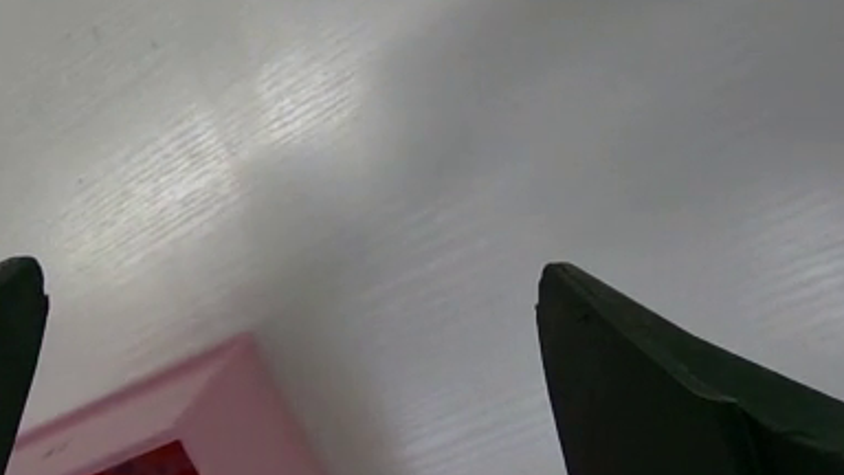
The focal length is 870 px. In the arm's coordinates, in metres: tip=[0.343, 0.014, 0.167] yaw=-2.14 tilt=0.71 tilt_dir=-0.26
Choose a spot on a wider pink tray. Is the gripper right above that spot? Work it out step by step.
Wider pink tray: at (216, 403)
Spot straight below the gripper: (421, 144)
Offset right in the picture ≈ -0.059 m
Offset up in the picture ≈ -0.080 m
Picture right, in the arm's axes = (cos(yaw), sin(yaw)) = (cos(-2.14), sin(-2.14)) = (-0.539, -0.842)
Picture up, in the arm's axes = (-sin(yaw), cos(yaw)) = (0.842, -0.539)
Move = offset right * picture right + offset up * picture up = -0.059 * (-0.539, -0.842) + (-0.080) * (0.842, -0.539) = (-0.036, 0.093) m
Goal = tip + move = (0.343, 0.014) + (-0.036, 0.093) = (0.307, 0.107) m
Distance to move = sqrt((-0.036)^2 + 0.093^2) = 0.100 m
Lined up (within 0.02 m)? 0.100 >= 0.02, so no
